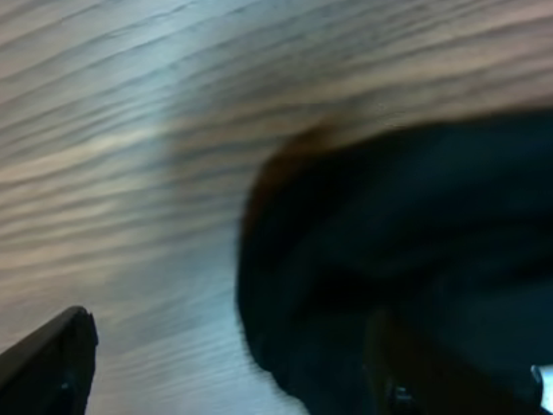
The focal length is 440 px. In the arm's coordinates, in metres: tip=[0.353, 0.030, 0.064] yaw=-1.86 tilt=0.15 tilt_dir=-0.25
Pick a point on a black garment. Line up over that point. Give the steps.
Black garment: at (477, 226)
Where the gripper would land: (231, 208)
Offset right in the picture: about 0.092 m
Offset up in the picture: about -0.005 m
Picture right, in the arm's axes = (cos(yaw), sin(yaw)) = (cos(-1.86), sin(-1.86)) = (-0.285, -0.958)
Picture up, in the arm's axes = (-sin(yaw), cos(yaw)) = (0.958, -0.285)
Move = offset right * picture right + offset up * picture up = 0.092 * (-0.285, -0.958) + (-0.005) * (0.958, -0.285) = (-0.031, -0.087) m
Target = tip + move = (0.353, 0.030) + (-0.031, -0.087) = (0.322, -0.057) m
Length of the move = sqrt((-0.031)^2 + (-0.087)^2) = 0.092 m
Lined up before moving (within 0.02 m)? 0.092 >= 0.02, so no
